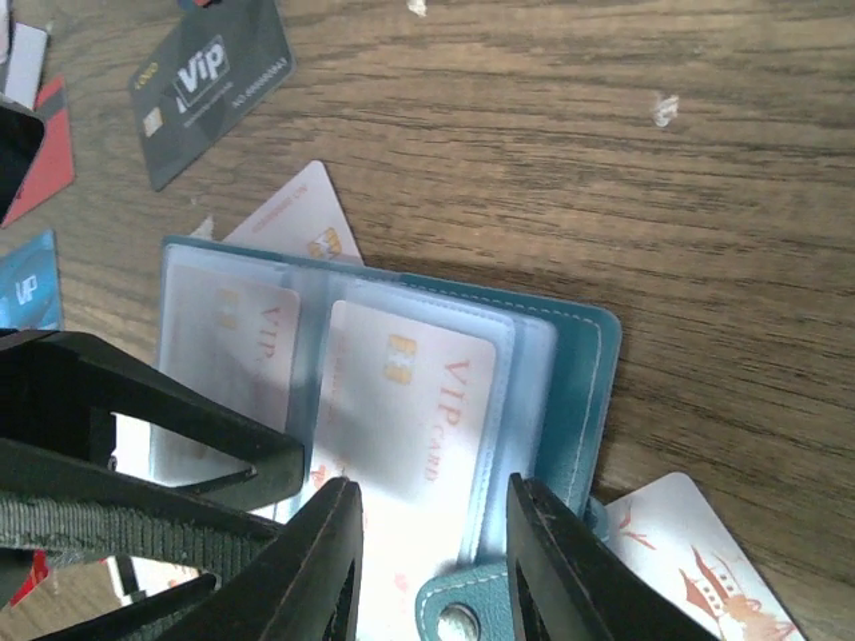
The dark VIP card at (x=221, y=60) is where the white VIP card at (x=669, y=537) has to end up. Which way does it move, left or right?
1. left 2. right
1
For reaching the dark VIP card at (x=221, y=60), does the white VIP card at (x=669, y=537) go up or down in the picture?
1. up 2. down
1
Can you tell me whether moving the gripper 0.076 m forward would leave its fingertips short of the dark VIP card at (x=221, y=60)?
1. No 2. Yes
2
